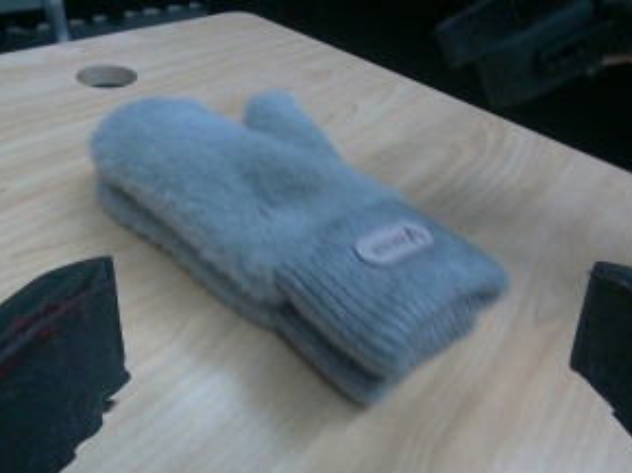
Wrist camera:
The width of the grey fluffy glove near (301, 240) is 9.0 cm.
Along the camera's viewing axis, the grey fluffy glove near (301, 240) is 19.9 cm out.
